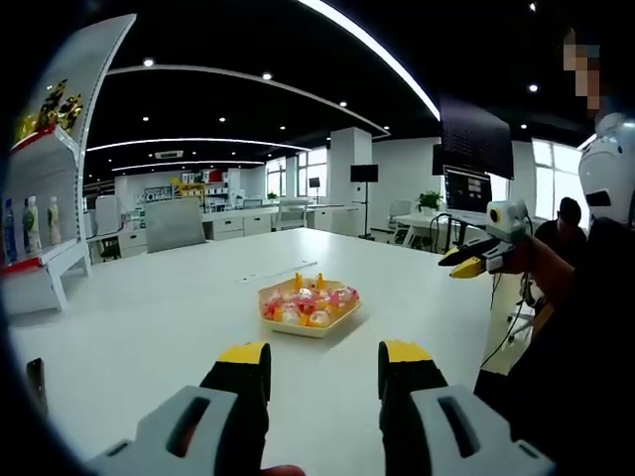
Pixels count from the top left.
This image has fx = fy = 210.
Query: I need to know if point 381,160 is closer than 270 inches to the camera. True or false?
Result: True.
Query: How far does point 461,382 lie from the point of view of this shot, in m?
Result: Looks like 0.196 meters.
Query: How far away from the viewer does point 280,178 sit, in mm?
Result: 5776 millimeters or so.
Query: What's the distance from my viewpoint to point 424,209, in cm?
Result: The camera is 273.8 centimeters from point 424,209.
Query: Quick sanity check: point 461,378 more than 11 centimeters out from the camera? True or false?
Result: True.
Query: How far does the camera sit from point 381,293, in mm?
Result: Roughly 500 millimeters.
